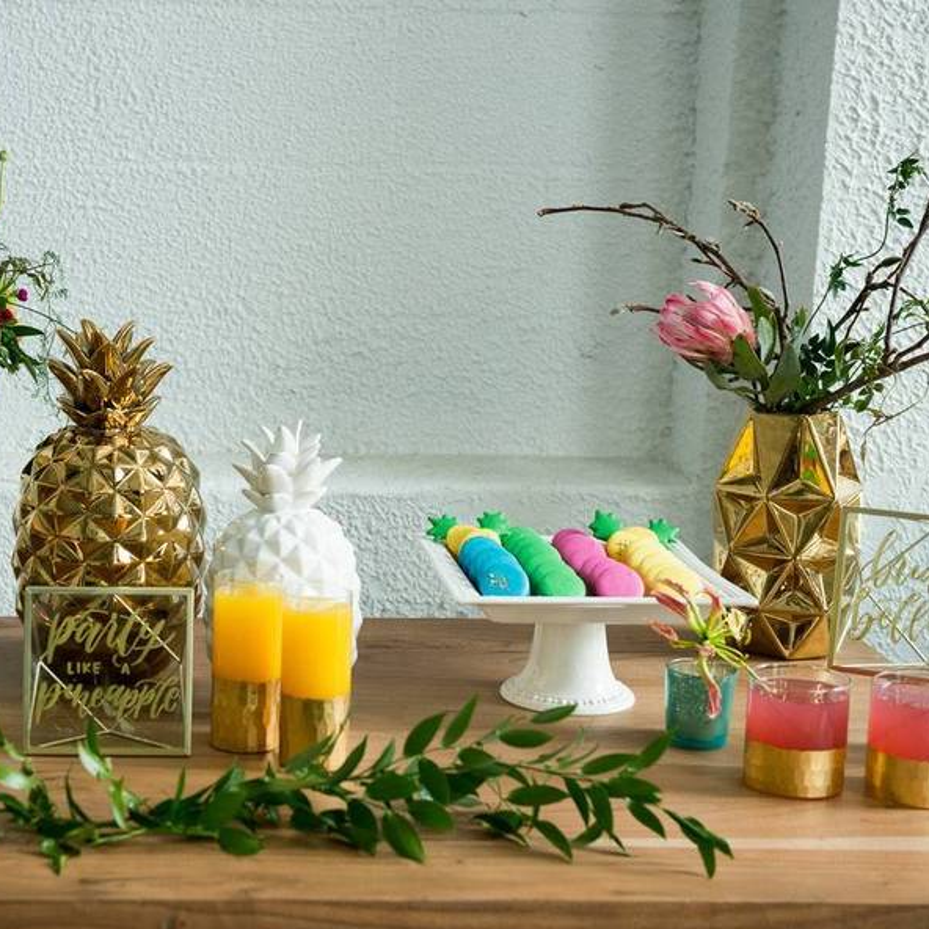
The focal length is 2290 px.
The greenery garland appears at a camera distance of 175 cm.
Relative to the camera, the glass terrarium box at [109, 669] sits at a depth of 194 cm.
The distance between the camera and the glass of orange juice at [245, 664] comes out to 190 cm.
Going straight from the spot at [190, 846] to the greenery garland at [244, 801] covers 5 cm.
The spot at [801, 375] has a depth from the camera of 215 cm.
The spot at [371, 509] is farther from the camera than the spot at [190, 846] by 116 cm.
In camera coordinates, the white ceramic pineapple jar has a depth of 197 cm.
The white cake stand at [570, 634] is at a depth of 205 cm.
